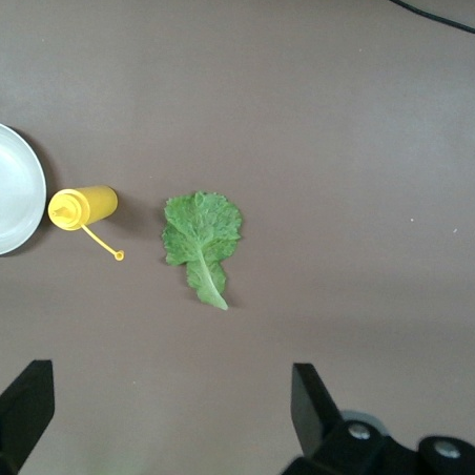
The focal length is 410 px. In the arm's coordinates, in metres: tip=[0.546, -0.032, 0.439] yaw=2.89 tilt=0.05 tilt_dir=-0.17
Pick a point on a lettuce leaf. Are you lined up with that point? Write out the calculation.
Lettuce leaf: at (202, 235)
Going straight down, the gripper lands at: (207, 230)
Offset right in the picture ≈ -0.007 m
Offset up in the picture ≈ -0.007 m
Picture right, in the arm's axes = (cos(yaw), sin(yaw)) = (cos(2.89), sin(2.89)) = (-0.969, 0.249)
Picture up, in the arm's axes = (-sin(yaw), cos(yaw)) = (-0.249, -0.969)
Move = offset right × picture right + offset up × picture up = -0.007 × (-0.969, 0.249) + (-0.007) × (-0.249, -0.969) = (0.009, 0.005) m
Target = tip + move = (0.546, -0.032) + (0.009, 0.005) = (0.555, -0.027) m
Distance to move = √(0.009² + 0.005²) = 0.010 m
Lined up (within 0.02 m)? 0.010 < 0.02, so yes
